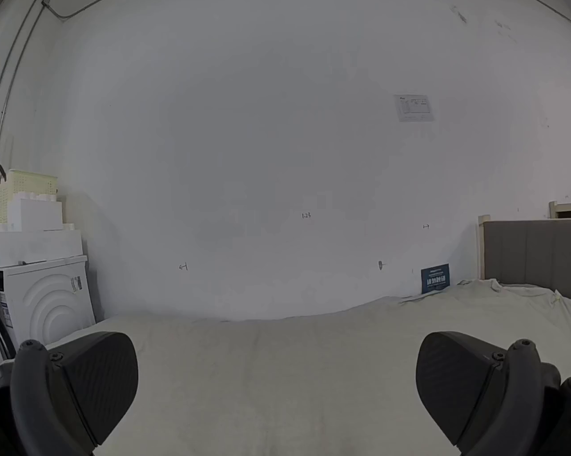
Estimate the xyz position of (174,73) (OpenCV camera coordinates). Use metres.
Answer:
(-0.642, -0.895, 1.188)

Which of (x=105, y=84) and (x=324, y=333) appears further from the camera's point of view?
(x=105, y=84)

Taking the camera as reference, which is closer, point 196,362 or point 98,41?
point 196,362

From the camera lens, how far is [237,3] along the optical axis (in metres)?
1.167

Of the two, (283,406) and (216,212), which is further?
(216,212)

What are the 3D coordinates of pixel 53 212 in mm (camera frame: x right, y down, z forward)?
(-1205, -56, 938)

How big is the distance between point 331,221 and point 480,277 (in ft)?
2.945

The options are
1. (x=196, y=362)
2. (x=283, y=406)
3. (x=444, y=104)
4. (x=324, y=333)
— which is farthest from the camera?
(x=444, y=104)

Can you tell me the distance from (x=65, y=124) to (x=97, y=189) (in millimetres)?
664

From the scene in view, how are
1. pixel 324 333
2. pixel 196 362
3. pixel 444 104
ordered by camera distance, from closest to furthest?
pixel 196 362, pixel 324 333, pixel 444 104

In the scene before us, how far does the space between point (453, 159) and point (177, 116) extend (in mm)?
1521

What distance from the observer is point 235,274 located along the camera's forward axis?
119.1cm

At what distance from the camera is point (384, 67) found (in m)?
1.143

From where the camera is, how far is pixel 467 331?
2.075 feet

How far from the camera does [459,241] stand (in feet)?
3.766

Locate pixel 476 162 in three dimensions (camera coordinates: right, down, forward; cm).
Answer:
(108.7, -35.1, 113.6)

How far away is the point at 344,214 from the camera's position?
1.172 meters

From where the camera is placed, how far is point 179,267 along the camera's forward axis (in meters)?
1.203

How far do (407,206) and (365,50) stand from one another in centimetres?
90.6

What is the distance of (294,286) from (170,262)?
64.3 cm

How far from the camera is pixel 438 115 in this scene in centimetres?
114.0

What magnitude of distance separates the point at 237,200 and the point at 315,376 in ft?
2.792

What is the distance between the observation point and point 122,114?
1205 millimetres
